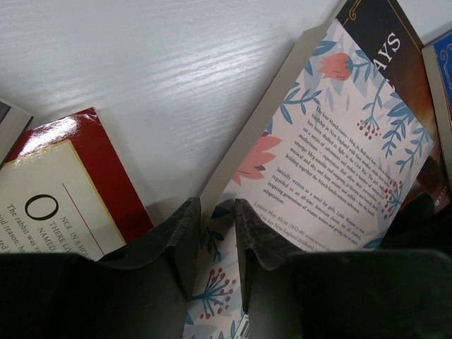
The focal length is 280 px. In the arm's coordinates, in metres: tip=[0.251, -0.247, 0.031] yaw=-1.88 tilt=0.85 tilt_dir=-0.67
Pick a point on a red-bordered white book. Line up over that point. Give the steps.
Red-bordered white book: at (64, 198)
Spot straight below the gripper: (217, 203)
Offset right in the picture ≈ -0.074 m
Offset up in the picture ≈ 0.007 m
Picture right, in the arm's axes = (cos(yaw), sin(yaw)) = (cos(-1.88), sin(-1.88)) = (-0.304, -0.953)
Picture up, in the arm's axes = (-sin(yaw), cos(yaw)) = (0.953, -0.304)
Move = offset right × picture right + offset up × picture up = -0.074 × (-0.304, -0.953) + 0.007 × (0.953, -0.304) = (0.029, 0.068) m
New position = tip + move = (0.251, -0.247) + (0.029, 0.068) = (0.280, -0.179) m
Length of the move = √(0.029² + 0.068²) = 0.074 m
Lined up before the move (within 0.02 m)? 0.074 ≥ 0.02, so no
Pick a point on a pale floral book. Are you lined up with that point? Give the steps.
Pale floral book: at (339, 155)
Spot straight below the gripper: (217, 203)
Offset right in the picture ≈ 0.074 m
Offset up in the picture ≈ 0.025 m
Picture right, in the arm's axes = (cos(yaw), sin(yaw)) = (cos(-1.88), sin(-1.88)) = (-0.304, -0.953)
Picture up, in the arm's axes = (-sin(yaw), cos(yaw)) = (0.953, -0.304)
Move = offset right × picture right + offset up × picture up = 0.074 × (-0.304, -0.953) + 0.025 × (0.953, -0.304) = (0.001, -0.078) m
New position = tip + move = (0.251, -0.247) + (0.001, -0.078) = (0.252, -0.325) m
Length of the move = √(0.001² + (-0.078)²) = 0.078 m
Lined up (within 0.02 m)? 0.078 ≥ 0.02, so no
